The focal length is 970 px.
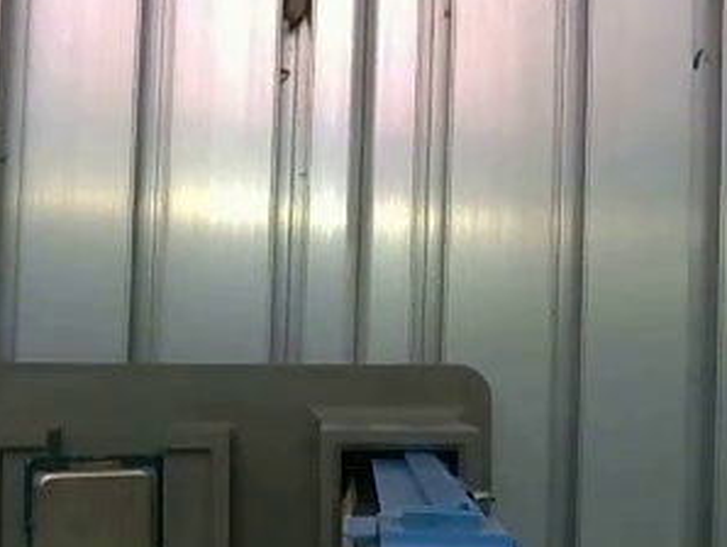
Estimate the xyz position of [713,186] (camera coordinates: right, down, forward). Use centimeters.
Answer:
(10.3, -2.5, 28.4)

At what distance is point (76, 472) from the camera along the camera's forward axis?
252 mm

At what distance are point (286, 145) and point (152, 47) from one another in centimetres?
4.8

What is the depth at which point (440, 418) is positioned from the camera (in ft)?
0.863

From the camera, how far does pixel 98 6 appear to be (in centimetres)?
27.9

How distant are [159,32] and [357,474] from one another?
0.142 metres

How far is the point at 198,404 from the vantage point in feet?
0.863

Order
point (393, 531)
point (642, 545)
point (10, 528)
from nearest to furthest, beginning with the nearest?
point (393, 531) → point (10, 528) → point (642, 545)

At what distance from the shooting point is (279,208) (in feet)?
0.912

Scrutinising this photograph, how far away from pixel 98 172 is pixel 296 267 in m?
0.062

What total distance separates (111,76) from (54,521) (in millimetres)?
124

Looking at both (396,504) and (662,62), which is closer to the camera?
(396,504)

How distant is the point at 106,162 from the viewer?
0.905 feet

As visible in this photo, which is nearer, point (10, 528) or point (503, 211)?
point (10, 528)

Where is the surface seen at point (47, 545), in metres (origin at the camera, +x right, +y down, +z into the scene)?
(-0.082, 0.071, 0.247)

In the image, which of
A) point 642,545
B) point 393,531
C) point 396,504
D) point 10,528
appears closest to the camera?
point 393,531

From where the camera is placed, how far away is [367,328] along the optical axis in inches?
10.81

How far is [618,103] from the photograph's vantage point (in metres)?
0.283

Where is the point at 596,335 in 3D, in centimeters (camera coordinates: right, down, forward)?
(6.7, 1.8, 27.8)

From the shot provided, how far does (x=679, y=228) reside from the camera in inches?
11.07

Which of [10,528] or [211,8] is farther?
[211,8]

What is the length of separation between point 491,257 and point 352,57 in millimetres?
70

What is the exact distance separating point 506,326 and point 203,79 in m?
0.111
